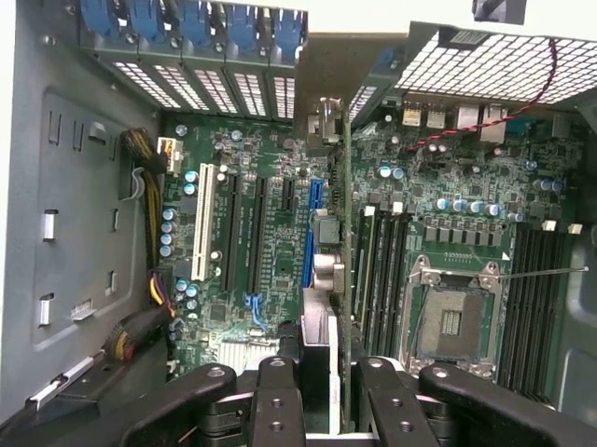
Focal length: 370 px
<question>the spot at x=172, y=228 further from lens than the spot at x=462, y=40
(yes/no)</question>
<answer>Yes</answer>
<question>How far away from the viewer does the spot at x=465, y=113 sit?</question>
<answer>9.9 inches</answer>
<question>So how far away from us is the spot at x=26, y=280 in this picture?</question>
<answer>5.9 inches</answer>
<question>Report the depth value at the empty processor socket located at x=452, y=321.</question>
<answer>11.3 inches</answer>
